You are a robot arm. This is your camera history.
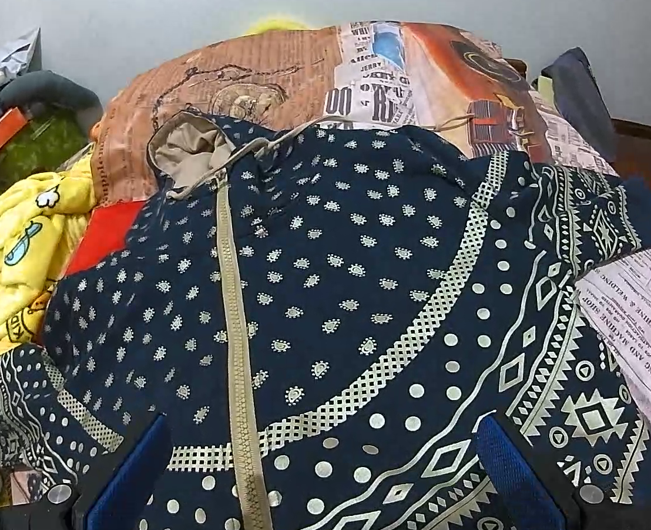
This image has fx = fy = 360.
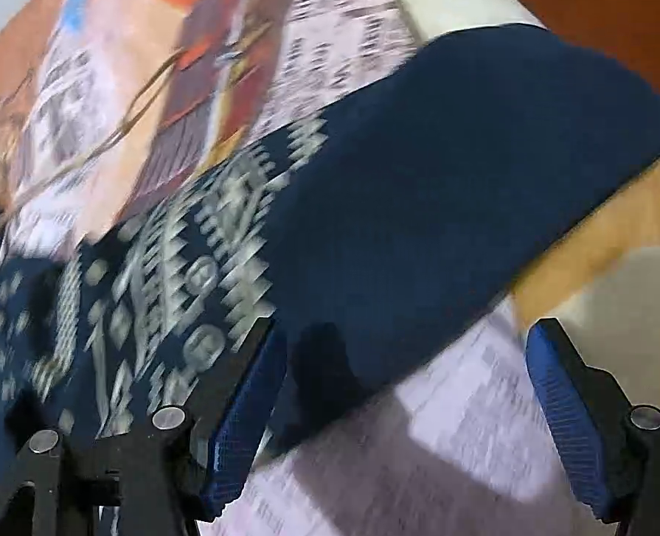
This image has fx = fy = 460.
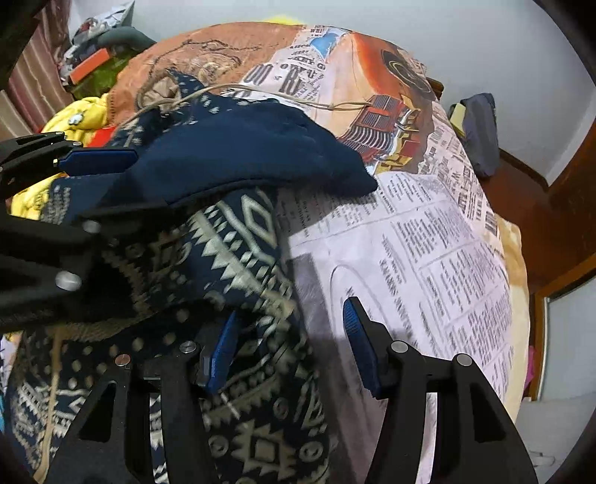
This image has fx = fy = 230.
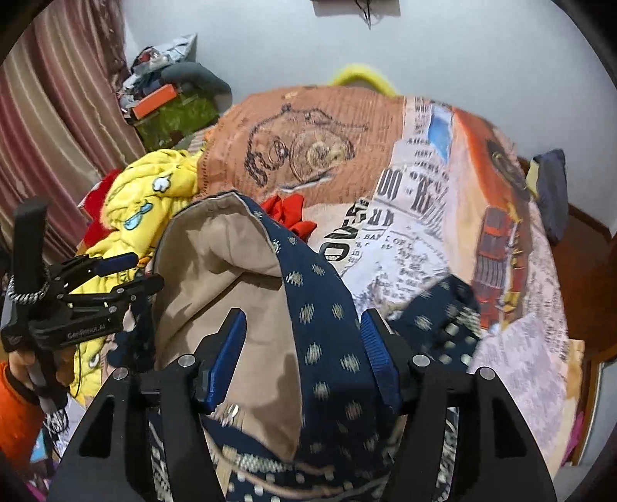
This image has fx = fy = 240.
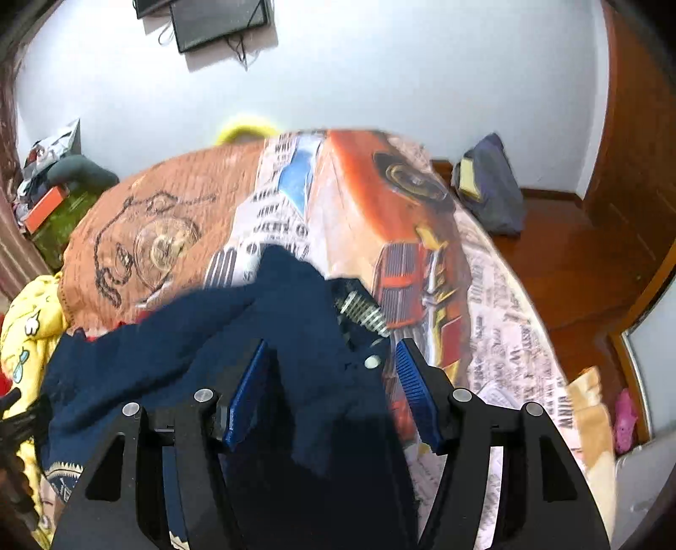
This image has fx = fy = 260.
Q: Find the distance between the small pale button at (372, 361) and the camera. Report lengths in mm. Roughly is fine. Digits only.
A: 143
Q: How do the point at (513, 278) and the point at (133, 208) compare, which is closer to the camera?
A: point at (513, 278)
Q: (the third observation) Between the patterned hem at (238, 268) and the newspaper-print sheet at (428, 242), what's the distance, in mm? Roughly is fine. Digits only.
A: 137
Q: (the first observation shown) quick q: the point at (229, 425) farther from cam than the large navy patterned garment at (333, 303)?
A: no
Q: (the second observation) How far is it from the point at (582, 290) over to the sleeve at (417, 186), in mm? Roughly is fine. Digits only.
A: 58
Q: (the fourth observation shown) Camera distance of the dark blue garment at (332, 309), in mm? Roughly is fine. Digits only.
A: 151
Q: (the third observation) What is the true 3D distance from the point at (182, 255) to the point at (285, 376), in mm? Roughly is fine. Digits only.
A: 81
